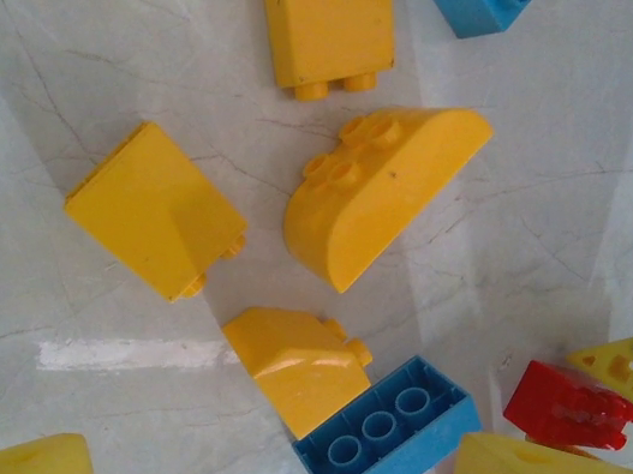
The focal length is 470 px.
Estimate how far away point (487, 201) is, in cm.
18.0
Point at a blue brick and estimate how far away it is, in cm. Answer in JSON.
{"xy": [400, 427], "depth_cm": 17.6}
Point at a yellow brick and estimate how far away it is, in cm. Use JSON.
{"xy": [147, 203], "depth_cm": 12.1}
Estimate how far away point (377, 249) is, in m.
0.131
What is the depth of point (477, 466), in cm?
8.4
